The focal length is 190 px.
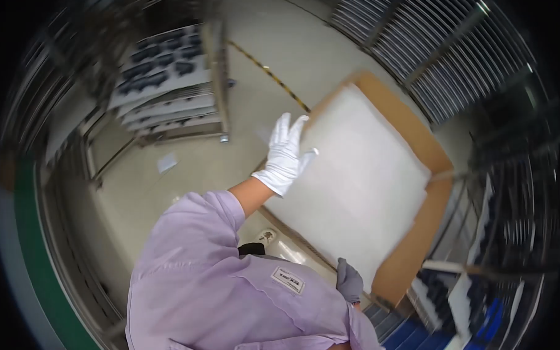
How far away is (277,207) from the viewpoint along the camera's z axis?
59.1 cm

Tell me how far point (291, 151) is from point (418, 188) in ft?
2.145

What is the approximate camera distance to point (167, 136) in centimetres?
114.6

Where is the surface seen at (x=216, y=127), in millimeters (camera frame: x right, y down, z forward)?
(-422, -317, 1182)

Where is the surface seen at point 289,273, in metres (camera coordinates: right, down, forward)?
(0.014, 0.139, 0.240)

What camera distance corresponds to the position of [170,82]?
2.319 feet

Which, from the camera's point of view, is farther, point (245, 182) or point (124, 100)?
point (124, 100)

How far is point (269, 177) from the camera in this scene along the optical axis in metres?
0.372

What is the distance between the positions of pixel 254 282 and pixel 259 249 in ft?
2.985

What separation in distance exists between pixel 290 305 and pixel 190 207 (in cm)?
21.6

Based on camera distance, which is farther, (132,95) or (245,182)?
(132,95)

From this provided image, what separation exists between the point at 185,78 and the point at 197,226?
2.572 ft

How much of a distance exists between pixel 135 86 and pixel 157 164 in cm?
75.8

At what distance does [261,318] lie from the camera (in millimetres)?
148

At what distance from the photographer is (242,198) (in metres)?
0.371

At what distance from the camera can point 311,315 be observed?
18.7 centimetres

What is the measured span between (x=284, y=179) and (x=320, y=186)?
0.256 m

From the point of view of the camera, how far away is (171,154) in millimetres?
1246

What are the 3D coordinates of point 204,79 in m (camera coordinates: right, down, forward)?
(-0.355, -0.451, 0.755)

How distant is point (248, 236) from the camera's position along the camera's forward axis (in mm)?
1167
